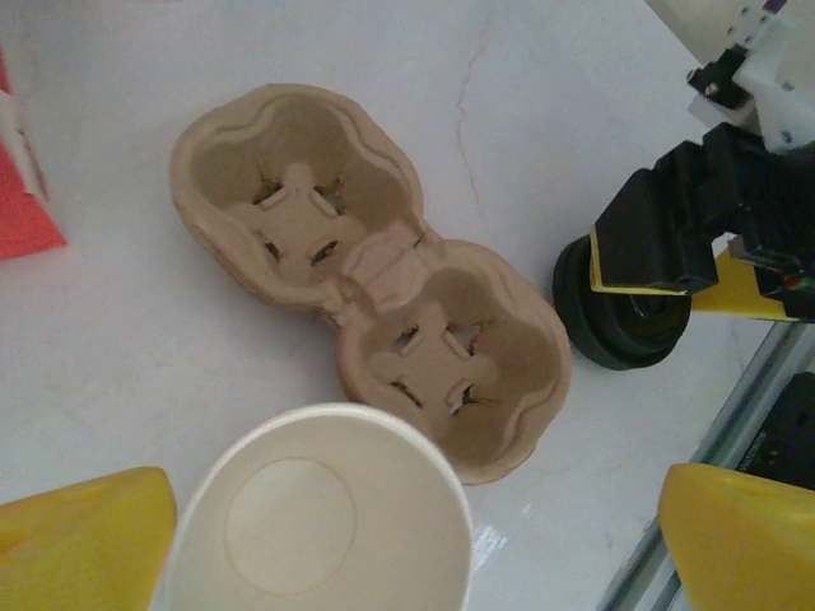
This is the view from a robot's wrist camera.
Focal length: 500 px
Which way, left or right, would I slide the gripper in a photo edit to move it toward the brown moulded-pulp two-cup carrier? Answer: left
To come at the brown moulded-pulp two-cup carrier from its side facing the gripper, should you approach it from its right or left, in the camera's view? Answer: right
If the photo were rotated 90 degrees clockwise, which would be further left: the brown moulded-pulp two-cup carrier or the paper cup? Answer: the paper cup
